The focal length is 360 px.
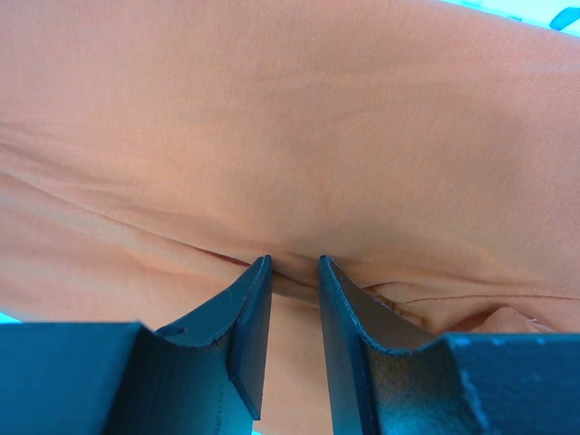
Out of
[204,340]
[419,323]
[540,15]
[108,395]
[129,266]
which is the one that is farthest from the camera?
[129,266]

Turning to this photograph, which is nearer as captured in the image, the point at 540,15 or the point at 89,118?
the point at 540,15

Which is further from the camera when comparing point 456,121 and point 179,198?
point 179,198

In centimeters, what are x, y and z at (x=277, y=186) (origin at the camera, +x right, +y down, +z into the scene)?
(-0.8, -1.5, 14.1)

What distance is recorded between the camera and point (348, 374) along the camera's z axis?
7.1cm

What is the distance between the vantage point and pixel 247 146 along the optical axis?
0.462ft

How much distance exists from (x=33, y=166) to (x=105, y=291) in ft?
0.230

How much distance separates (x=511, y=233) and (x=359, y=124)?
6.5cm

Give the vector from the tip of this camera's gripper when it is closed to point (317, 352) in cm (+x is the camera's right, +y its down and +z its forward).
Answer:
(1.1, 4.2, 1.5)

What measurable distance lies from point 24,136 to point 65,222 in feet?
0.145

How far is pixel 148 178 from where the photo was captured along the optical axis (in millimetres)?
155

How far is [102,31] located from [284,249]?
0.377 ft

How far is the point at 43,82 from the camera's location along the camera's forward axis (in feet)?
0.512

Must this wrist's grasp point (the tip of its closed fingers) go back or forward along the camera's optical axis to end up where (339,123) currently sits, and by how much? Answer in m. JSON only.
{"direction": "back", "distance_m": 0.019}

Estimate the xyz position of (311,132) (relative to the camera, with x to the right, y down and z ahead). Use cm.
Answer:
(0.5, -3.4, 13.4)

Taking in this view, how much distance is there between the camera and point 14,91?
162 mm

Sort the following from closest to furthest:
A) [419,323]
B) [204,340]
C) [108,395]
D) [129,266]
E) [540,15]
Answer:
[108,395] < [204,340] < [540,15] < [419,323] < [129,266]

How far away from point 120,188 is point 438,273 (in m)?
0.140

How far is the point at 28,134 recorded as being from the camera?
16.6cm

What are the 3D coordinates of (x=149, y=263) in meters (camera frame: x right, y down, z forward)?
(-0.073, 0.020, 0.174)

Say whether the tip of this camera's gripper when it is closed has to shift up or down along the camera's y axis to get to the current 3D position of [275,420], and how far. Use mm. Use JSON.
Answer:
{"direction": "down", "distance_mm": 85}

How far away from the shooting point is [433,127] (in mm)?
122

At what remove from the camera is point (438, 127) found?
0.122 metres

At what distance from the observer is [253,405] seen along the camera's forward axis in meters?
0.093

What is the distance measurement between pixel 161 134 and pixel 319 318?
0.104 meters

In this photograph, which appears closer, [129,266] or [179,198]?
[179,198]

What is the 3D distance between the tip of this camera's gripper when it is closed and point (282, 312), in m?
0.026
